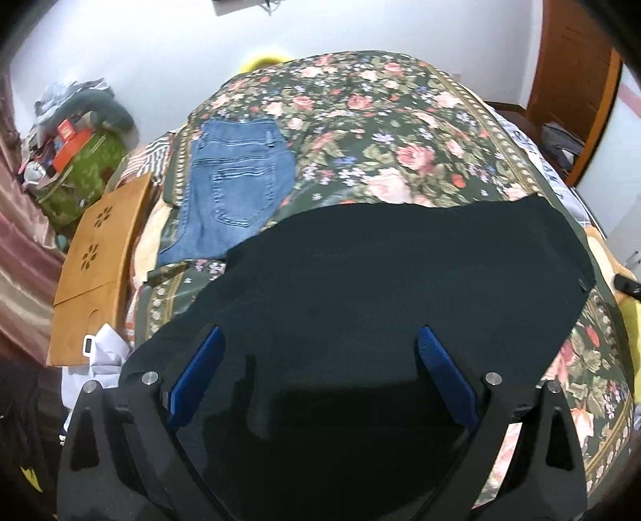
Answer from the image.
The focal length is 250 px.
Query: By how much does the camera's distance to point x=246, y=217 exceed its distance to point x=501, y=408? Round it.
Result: Around 33 cm deeper.
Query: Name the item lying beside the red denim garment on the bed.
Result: The denim is blue, beside black fabric.
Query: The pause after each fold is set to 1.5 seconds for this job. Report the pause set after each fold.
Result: The pause after each fold is 1.5 seconds.
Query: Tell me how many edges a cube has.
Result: A cube has 12 edges.
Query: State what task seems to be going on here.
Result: Folding or handling clothes on a bed.
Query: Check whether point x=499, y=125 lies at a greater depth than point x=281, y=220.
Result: yes
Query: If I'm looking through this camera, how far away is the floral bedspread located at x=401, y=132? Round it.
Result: It's 31 cm away.
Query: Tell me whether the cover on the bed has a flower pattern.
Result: Yes, the bed cover is patterned with flowers.
